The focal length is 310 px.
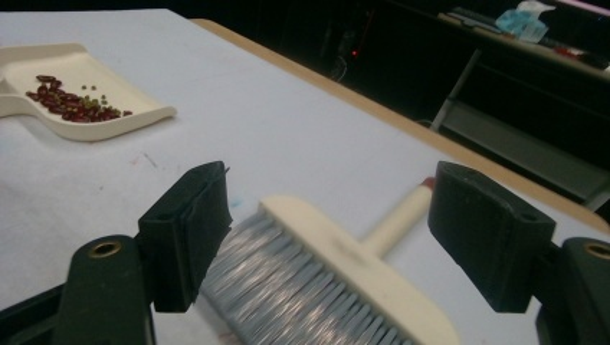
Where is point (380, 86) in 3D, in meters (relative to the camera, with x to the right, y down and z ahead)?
(0.456, -0.511, 1.872)

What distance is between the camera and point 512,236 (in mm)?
68

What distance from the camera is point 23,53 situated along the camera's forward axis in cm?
33.5

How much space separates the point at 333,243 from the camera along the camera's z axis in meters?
0.21

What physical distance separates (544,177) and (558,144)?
16.9 cm

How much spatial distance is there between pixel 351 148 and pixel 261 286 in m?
0.22

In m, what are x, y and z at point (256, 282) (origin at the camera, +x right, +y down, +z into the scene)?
(-0.029, 0.067, 0.189)

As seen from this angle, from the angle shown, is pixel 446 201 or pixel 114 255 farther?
pixel 446 201

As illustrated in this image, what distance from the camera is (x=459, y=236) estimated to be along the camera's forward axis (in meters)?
0.09

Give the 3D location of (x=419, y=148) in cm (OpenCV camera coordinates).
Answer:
(15.1, -3.1, 40.9)

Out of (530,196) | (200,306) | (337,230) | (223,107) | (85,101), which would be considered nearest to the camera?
(200,306)

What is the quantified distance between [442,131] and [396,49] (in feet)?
1.70

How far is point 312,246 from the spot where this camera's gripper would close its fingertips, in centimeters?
10.7

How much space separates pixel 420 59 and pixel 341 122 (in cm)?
141.9

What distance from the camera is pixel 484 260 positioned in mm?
77

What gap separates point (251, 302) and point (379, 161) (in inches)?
9.14

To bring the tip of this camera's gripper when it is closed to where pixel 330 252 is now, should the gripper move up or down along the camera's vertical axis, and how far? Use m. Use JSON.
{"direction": "down", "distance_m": 0.047}

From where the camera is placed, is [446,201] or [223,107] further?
[223,107]

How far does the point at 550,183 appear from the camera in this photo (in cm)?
145.9

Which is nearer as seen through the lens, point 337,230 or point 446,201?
point 446,201

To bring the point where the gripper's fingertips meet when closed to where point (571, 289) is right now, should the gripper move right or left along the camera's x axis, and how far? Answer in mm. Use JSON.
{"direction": "right", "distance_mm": 39}

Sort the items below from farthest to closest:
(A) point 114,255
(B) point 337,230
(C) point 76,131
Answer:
(C) point 76,131, (B) point 337,230, (A) point 114,255

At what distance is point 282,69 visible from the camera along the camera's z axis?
0.51m

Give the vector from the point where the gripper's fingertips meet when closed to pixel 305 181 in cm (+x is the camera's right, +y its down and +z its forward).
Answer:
(-0.8, 0.3, 18.8)

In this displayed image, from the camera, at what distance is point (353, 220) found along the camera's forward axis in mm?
274

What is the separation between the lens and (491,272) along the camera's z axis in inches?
2.94

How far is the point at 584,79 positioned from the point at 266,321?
3.593ft
